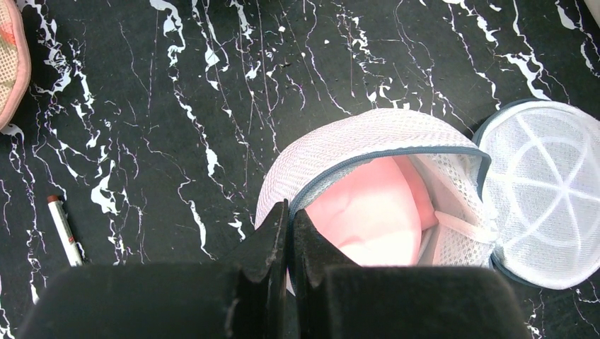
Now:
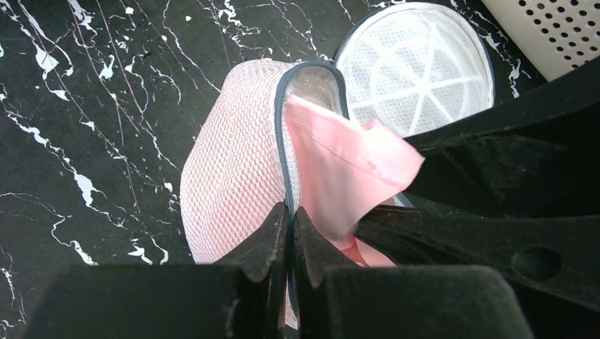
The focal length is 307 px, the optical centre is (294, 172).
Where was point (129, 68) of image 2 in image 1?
[269, 74]
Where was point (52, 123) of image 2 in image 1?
[202, 105]
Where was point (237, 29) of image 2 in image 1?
[365, 57]
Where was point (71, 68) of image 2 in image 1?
[227, 66]
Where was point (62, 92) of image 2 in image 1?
[216, 83]
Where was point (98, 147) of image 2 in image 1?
[229, 131]
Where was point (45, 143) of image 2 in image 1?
[193, 119]
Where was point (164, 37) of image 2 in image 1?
[303, 54]
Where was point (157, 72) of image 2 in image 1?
[290, 80]
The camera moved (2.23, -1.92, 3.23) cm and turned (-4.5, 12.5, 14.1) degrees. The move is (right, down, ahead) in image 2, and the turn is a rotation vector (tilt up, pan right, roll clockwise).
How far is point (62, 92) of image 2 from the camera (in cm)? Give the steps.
In image 1: (216, 83)
Lens distortion: small
With the camera's turn undone = (216, 83) rotated by (4.5, -12.5, -14.1) degrees = (111, 80)
Parallax in x = 111 − 62 = 49 px
Pixels from centre = 111 − 294 = -183 px
Depth = (focal length × move right − pixels from centre × move ahead) ÷ parallax = (307 × 2.23 − (-183) × 3.23) ÷ 49 = (684.61 − (-591.09)) ÷ 49 = 1275.7 ÷ 49 = 26.0 cm
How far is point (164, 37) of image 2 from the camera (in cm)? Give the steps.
In image 1: (303, 54)
Lens distortion: small
With the camera's turn undone = (303, 54) rotated by (4.5, -12.5, -14.1) degrees = (201, 32)
Parallax in x = 201 − 164 = 37 px
Pixels from centre = 201 − 294 = -93 px
Depth = (focal length × move right − pixels from centre × move ahead) ÷ parallax = (307 × 2.23 − (-93) × 3.23) ÷ 37 = (684.61 − (-300.39)) ÷ 37 = 985 ÷ 37 = 26.6 cm
